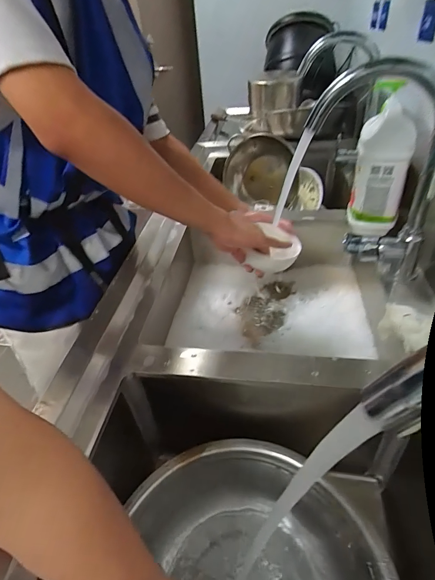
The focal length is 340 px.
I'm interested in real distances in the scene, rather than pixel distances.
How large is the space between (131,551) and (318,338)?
48.6 cm

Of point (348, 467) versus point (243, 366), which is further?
point (348, 467)

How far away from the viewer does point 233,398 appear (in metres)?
0.509

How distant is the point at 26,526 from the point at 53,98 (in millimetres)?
370

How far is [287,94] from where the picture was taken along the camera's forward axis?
1.248 metres

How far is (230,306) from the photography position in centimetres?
79.2

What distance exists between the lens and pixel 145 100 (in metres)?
0.648

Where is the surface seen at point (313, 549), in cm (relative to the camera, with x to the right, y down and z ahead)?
(13.1, 35.7, 47.3)

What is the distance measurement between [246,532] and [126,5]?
870 millimetres

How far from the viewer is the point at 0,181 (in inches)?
19.44

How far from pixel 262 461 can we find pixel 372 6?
4.443 feet

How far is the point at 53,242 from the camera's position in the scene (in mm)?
601

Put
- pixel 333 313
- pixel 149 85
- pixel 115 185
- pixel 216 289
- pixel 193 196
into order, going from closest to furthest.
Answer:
pixel 115 185 → pixel 193 196 → pixel 149 85 → pixel 333 313 → pixel 216 289

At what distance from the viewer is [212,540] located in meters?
0.518

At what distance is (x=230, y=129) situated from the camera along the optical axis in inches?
54.54

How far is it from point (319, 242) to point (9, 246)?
2.096 ft

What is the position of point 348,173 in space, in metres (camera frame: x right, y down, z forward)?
(0.369, -0.327, 0.966)

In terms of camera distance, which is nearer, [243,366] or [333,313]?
[243,366]

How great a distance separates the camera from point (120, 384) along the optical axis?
1.573 ft

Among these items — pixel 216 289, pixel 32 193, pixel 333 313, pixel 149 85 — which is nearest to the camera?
pixel 32 193

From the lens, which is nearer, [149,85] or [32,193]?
[32,193]

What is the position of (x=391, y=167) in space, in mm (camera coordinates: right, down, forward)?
(300, -212, 595)

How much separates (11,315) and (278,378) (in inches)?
18.40
